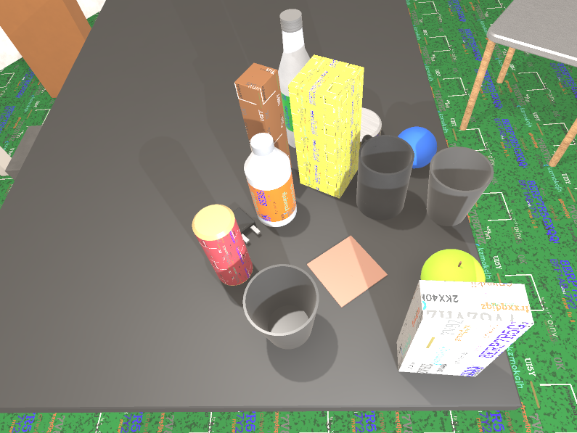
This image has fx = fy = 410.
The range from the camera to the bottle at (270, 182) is 55.2 centimetres.
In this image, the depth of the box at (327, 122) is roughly 53.8 centimetres.
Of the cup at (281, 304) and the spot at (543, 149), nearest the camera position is the cup at (281, 304).
